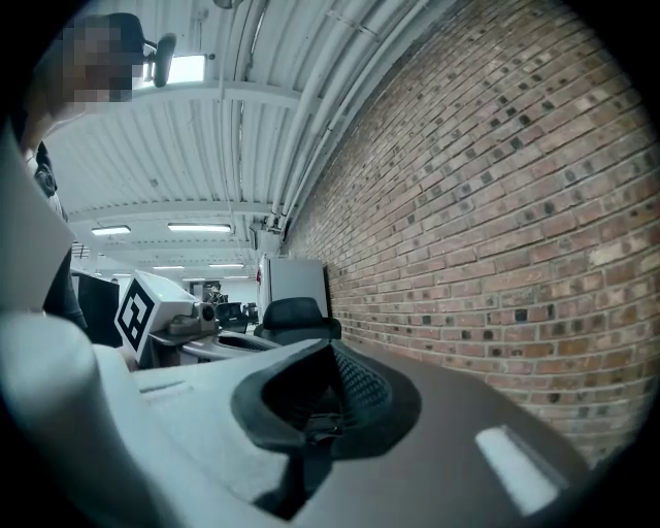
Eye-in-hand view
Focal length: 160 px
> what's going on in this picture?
it's a fisheye view of an indoor workspace with a brick wall on the right, a white ceiling with pipes, a person at the left edge and some office furniture in the back.
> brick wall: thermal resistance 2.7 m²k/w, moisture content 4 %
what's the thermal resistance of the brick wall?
the brick wall's thermal resistance is 2.7 m²k/w.
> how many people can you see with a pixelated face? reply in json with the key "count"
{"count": 1}
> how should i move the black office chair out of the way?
hold it by the backrest and push it slowly, keeping it clear of the wall and desks.
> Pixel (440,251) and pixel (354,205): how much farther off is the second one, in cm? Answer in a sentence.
The front-to-back separation from pixel (440,251) back to pixel (354,205) is 54.7 centimeters.
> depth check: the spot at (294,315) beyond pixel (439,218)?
Yes.
